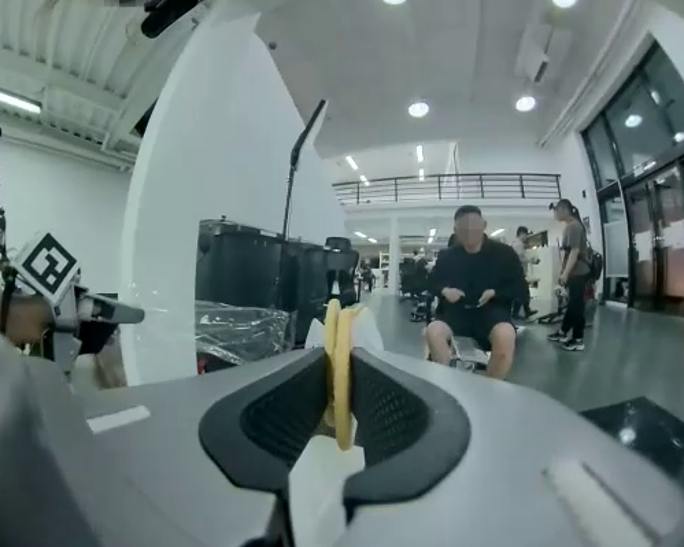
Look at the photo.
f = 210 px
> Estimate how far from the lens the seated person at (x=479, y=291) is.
roughly 111.5 cm
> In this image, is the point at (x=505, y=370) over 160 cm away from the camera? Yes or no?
no
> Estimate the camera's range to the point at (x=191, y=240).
roughly 66.7 cm
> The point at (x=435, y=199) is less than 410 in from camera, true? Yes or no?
yes
